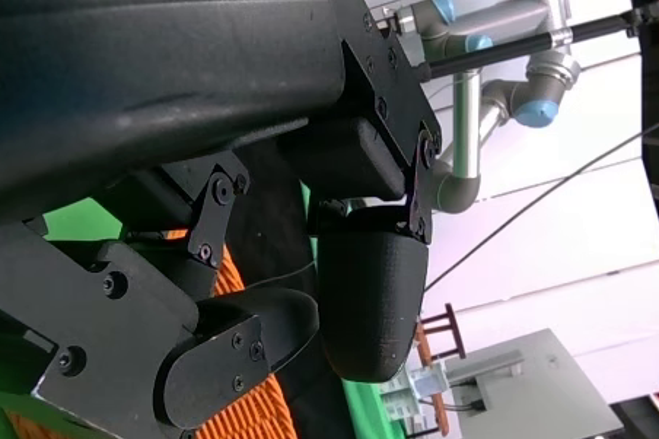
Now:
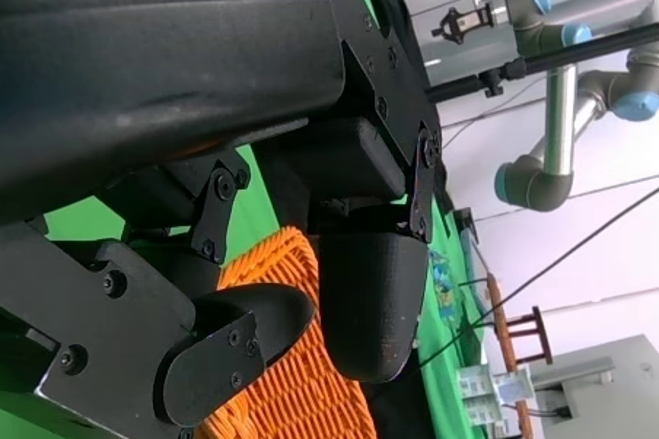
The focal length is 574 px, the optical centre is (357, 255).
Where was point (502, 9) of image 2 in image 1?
[409, 18]
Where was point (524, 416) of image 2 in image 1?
[440, 410]
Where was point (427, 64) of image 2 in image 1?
hidden
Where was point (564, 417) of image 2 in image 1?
[479, 410]
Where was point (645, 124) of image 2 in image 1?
[543, 130]
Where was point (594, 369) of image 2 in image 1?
[504, 362]
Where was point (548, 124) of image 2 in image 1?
[456, 130]
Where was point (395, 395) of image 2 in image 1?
[314, 395]
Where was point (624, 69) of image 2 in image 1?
[524, 78]
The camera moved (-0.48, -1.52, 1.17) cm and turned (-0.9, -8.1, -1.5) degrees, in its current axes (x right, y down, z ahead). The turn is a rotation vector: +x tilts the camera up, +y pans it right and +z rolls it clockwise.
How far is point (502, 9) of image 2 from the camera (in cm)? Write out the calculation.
Match in image 1: (409, 18)
Lens distortion: small
Without the rotation = (409, 18) rotated by (0.9, 8.1, 1.5) degrees = (500, 4)
Shift in y = 4 − 9 = -5 px, too small to triangulate
Estimated depth ≈ 130.4 cm
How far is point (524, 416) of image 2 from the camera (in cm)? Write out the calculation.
Match in image 1: (440, 410)
Lens distortion: small
Without the rotation = (440, 410) rotated by (0.9, 8.1, 1.5) degrees = (520, 408)
Shift in y = 408 − 416 = -8 px, too small to triangulate
Estimated depth ≈ 108.2 cm
